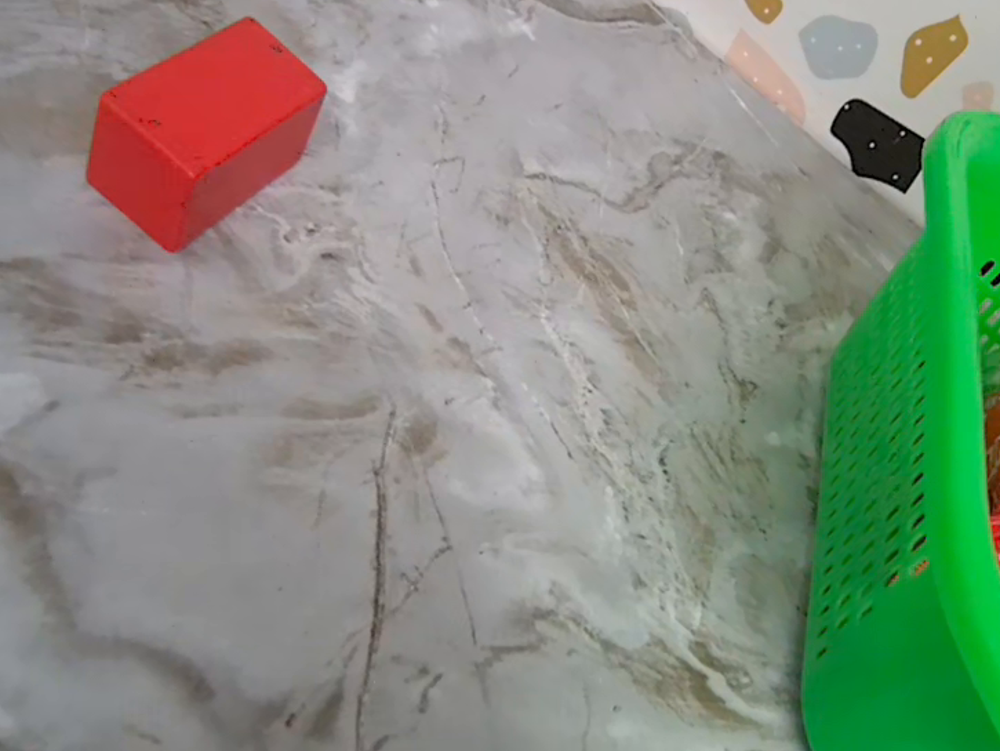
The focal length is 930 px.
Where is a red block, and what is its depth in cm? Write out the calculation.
Pixel: (202, 130)
Endpoints: (107, 198), (295, 55)
Span in pixels = √((295 - 107)² + (198 - 55)²) = 236 px
True span ≈ 6.1 cm
Distance = focal length × true span / span in pixels = 930 × 6.1 / 236 = 24.0 cm
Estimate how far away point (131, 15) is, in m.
0.270
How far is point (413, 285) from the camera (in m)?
0.279
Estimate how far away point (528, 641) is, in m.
0.242
